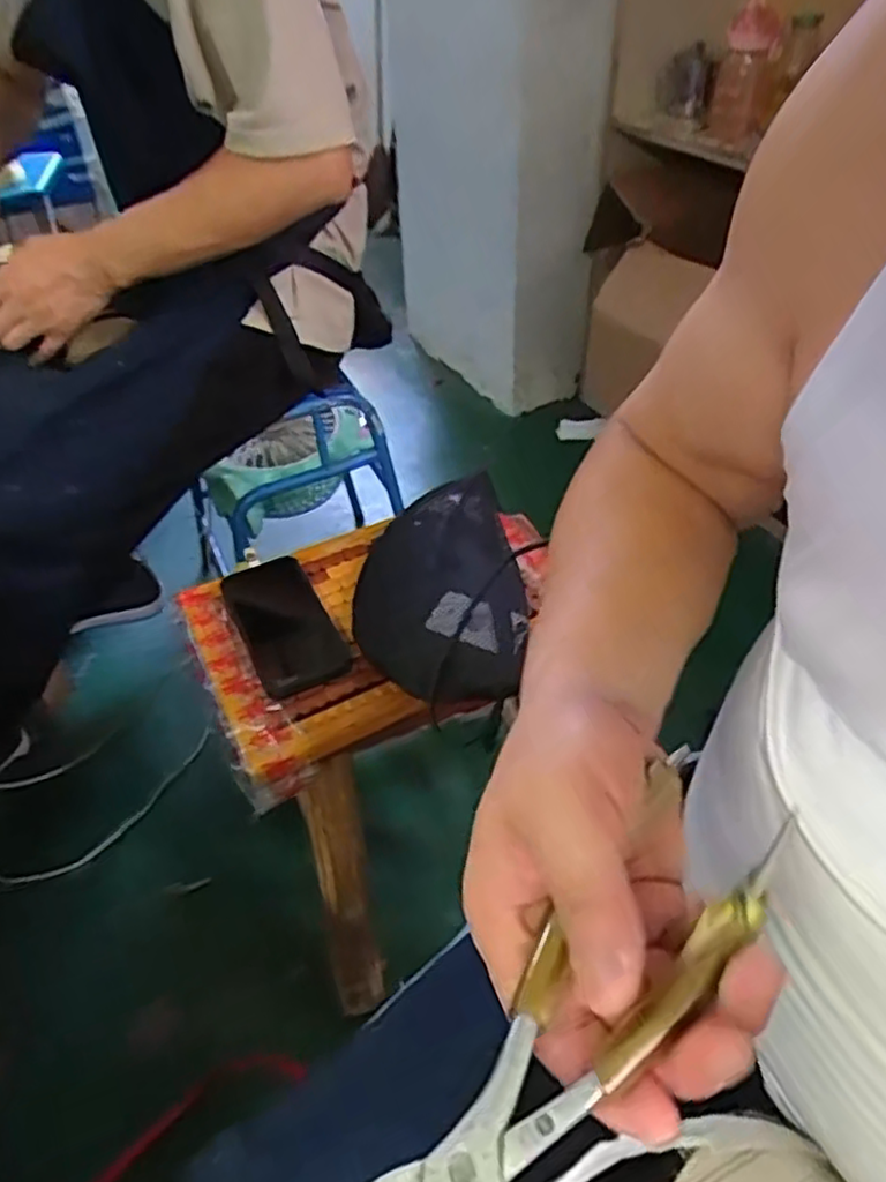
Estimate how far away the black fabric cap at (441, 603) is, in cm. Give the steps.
Edge pixels: (444, 484), (444, 704)
Real span: about 19.9 cm
Apparent span = 704 - 484 = 220 px
Focal length: about 790 px
Depth = focal length * real span / apparent span = 790 * 19.9 / 220 = 71.5 cm
